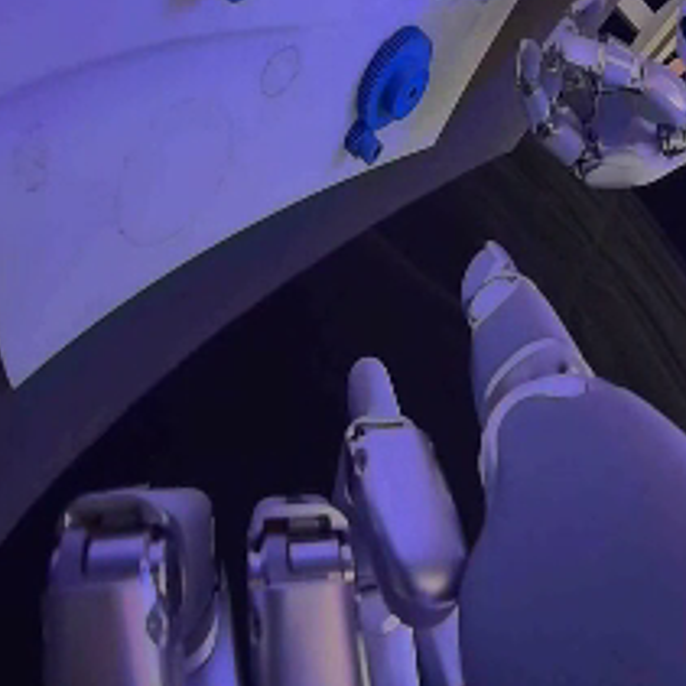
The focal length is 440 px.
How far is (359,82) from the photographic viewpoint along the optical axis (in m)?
0.27

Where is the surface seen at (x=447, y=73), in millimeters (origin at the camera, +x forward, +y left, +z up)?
(354, -77, 189)

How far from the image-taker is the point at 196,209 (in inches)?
9.33

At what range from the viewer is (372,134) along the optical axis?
303 millimetres

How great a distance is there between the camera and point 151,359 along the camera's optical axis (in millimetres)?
287

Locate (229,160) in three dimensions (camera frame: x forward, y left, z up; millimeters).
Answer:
(232, 62, 77)

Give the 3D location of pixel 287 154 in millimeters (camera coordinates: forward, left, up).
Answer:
(269, 37, 91)

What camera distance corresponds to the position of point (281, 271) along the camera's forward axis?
37.6 centimetres

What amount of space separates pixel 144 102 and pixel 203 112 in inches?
1.31

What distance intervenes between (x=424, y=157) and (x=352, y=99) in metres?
0.21

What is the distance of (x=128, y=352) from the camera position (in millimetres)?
261

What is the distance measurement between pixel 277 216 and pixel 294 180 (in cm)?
2.8

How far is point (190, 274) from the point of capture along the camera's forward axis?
10.69 inches

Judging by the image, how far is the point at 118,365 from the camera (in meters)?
0.26

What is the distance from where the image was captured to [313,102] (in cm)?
25.3
